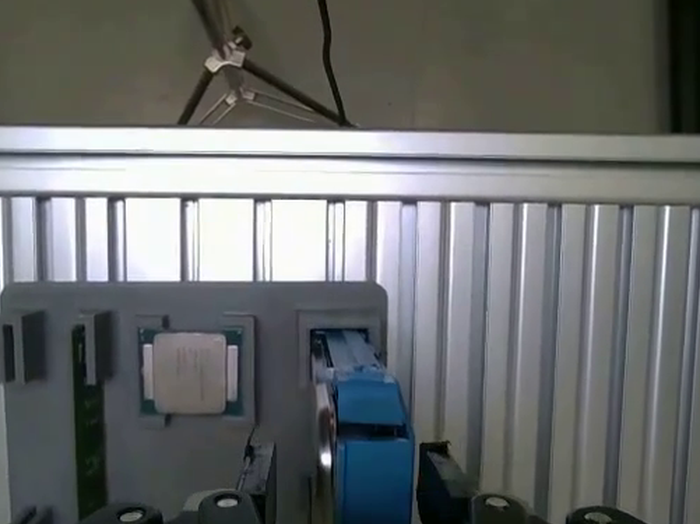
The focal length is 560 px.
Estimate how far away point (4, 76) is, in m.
1.10
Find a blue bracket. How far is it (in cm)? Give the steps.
Pixel: (375, 435)
Endpoints: (337, 435), (412, 427)
Span in pixels = √((412 − 337)² + (435 − 427)²) = 75 px
Actual span ≈ 2.1 cm
Distance from the camera = focal length × actual span ÷ span in pixels = 560 × 2.1 ÷ 75 = 15.7 cm
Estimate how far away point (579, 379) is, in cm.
30.8
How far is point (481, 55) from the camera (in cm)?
109.5
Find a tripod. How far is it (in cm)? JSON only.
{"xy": [228, 59], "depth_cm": 90.1}
